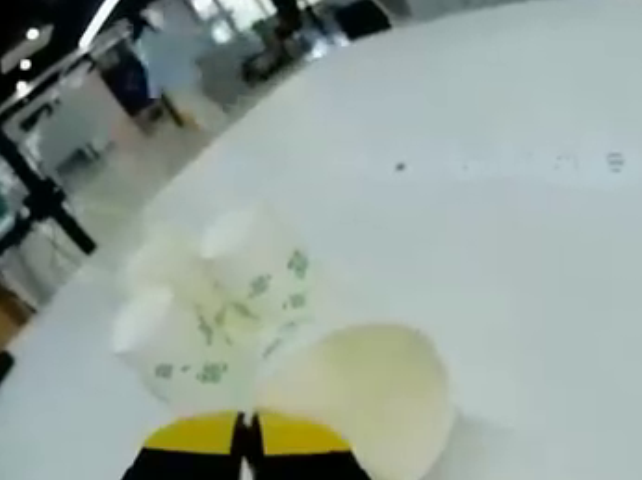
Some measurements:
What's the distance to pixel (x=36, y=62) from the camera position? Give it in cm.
I'd estimate 409.6 centimetres.

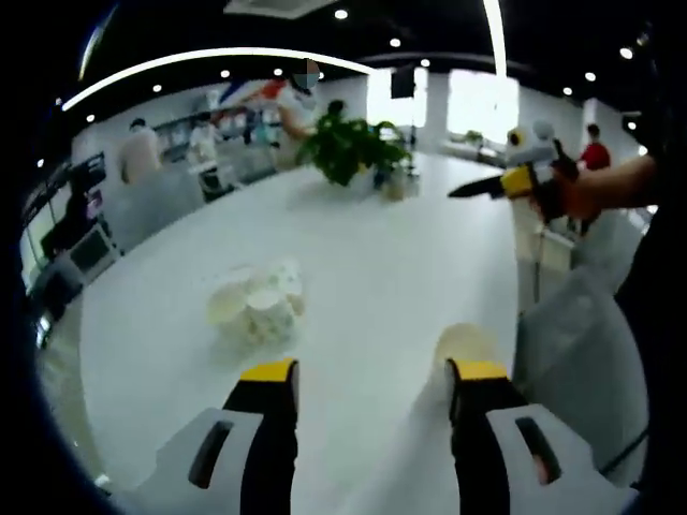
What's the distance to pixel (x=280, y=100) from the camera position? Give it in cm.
I'd estimate 117.8 centimetres.

